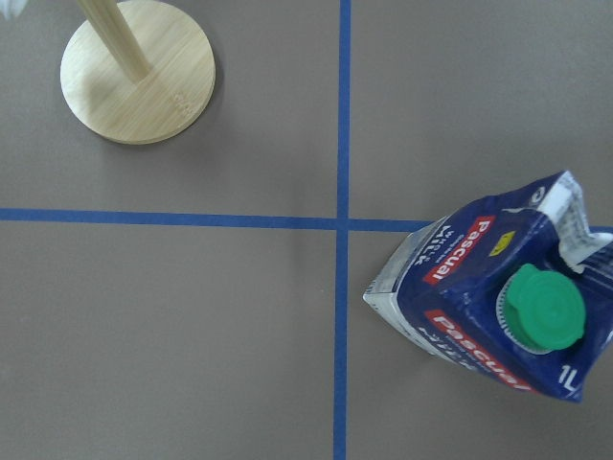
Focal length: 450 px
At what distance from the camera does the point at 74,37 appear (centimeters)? Approx. 37.2 centimeters.
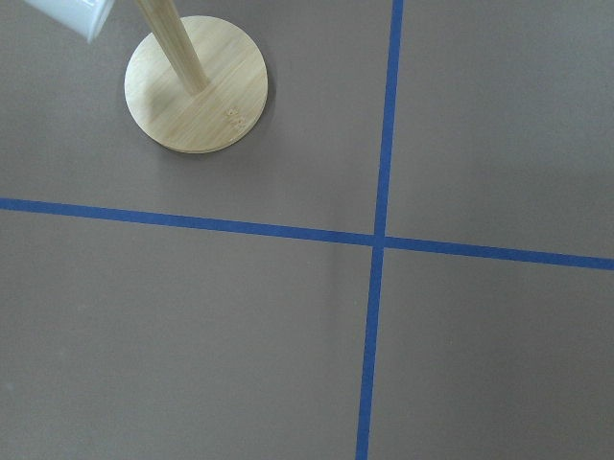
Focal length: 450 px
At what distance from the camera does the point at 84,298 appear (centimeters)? Approx. 38.4 centimeters.
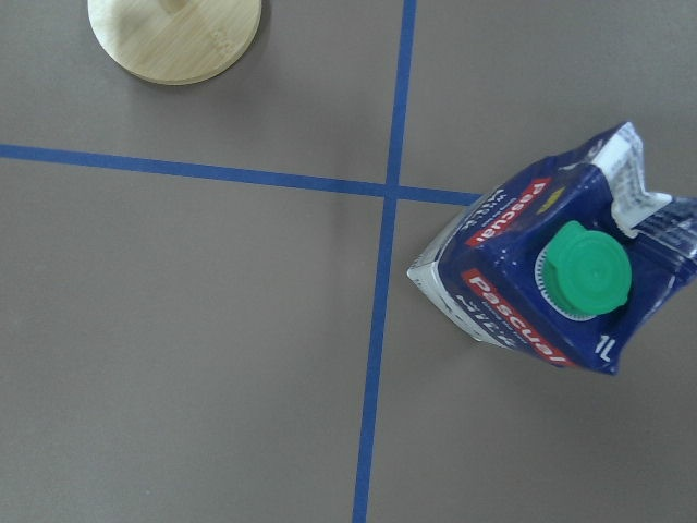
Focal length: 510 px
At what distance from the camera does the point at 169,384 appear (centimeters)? Approx. 36.4 centimeters.
